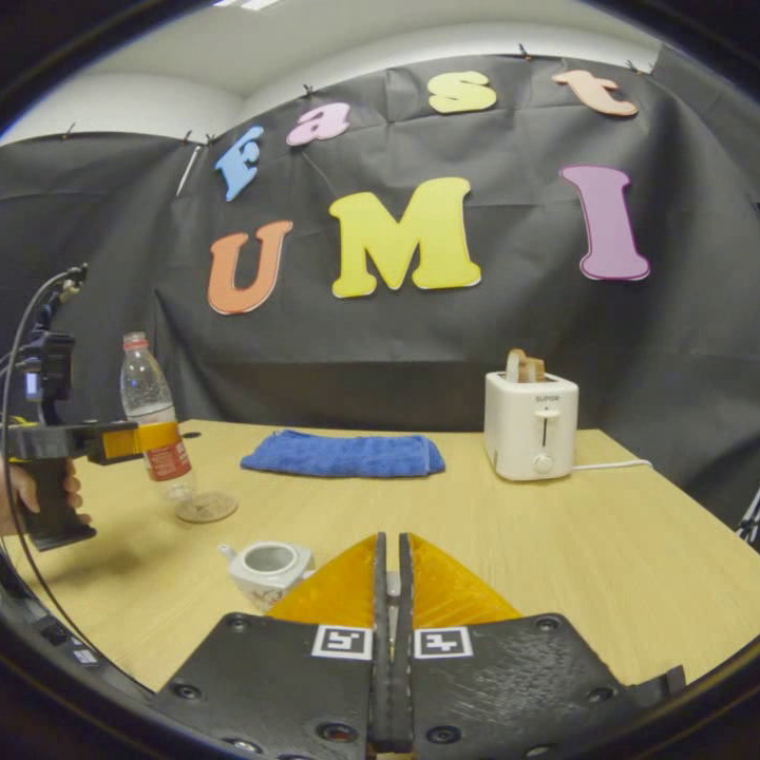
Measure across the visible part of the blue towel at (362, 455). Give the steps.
Real span ≈ 35.1 cm
Edges: (255, 451), (442, 458)
Span in the image = √((442 - 255)² + (458 - 451)²) = 187 px
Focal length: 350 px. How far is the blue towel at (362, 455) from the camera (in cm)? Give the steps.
Depth = focal length · real span / span in the image = 350 · 35.1 / 187 = 65.7 cm
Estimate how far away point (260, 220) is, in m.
0.902
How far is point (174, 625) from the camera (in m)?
0.196
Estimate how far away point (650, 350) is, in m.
0.574
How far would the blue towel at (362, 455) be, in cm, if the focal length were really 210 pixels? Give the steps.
Depth = focal length · real span / span in the image = 210 · 35.1 / 187 = 39.4 cm
